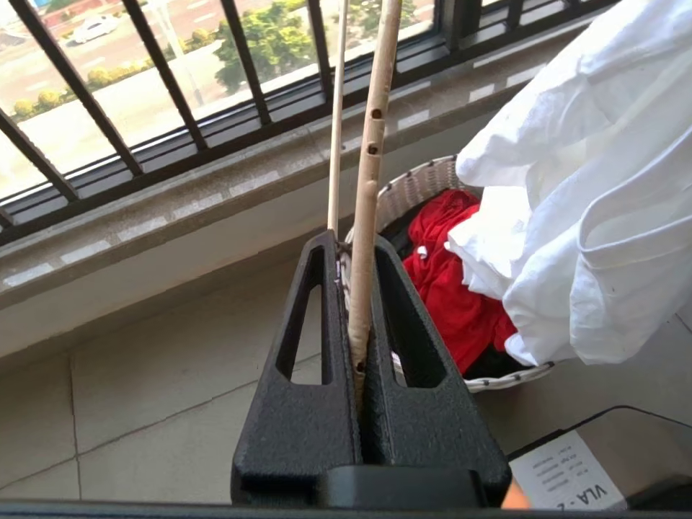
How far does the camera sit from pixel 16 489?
0.942m

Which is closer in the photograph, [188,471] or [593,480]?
[593,480]

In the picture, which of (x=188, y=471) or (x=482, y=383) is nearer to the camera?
(x=482, y=383)

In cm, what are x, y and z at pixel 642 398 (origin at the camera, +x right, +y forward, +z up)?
(57.6, 95.9, -27.2)

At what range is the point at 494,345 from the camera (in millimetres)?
676

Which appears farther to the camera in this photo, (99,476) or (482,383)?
(99,476)

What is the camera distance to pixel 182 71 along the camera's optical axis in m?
0.855

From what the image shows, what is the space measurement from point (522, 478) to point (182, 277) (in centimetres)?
78.5

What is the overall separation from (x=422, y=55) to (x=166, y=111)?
1.721ft

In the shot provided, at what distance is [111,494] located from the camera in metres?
0.922

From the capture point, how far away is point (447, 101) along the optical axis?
0.963 metres

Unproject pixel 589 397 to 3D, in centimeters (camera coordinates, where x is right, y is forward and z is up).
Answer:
(48.1, 97.0, -27.6)

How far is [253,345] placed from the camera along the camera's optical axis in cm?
107.0

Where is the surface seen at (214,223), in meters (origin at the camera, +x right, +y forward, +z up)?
(-0.275, 0.952, 0.074)

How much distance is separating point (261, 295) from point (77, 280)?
0.415 m

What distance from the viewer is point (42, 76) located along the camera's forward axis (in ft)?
2.533

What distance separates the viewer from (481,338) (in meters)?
0.673

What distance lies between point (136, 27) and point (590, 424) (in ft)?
3.014

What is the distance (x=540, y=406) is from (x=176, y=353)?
805mm

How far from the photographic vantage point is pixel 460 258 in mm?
670

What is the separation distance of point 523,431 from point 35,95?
43.95 inches
